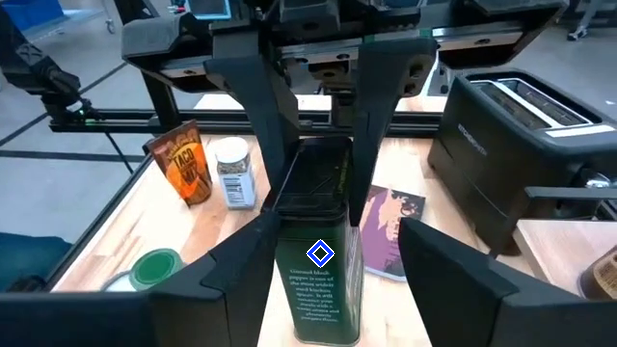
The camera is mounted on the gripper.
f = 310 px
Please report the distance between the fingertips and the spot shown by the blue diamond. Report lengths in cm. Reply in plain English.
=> About 1.1 centimetres straight-line.
